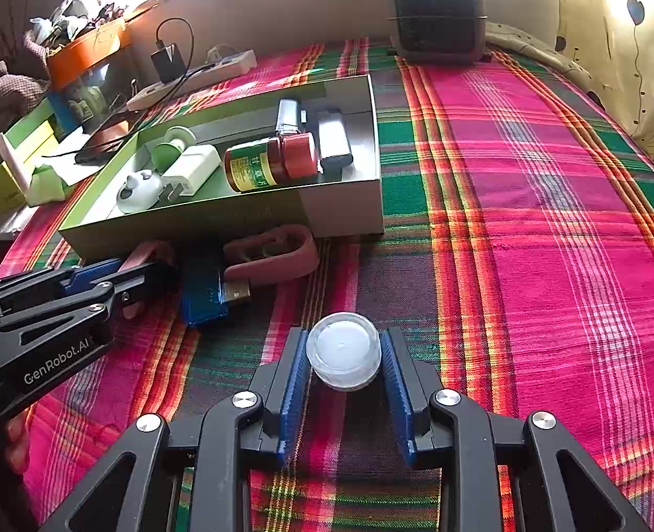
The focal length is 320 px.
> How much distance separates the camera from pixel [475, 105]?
23.7 centimetres
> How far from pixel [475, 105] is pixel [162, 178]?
27.1 centimetres
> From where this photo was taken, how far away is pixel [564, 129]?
19.8 centimetres
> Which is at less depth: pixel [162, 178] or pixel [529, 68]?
pixel [162, 178]
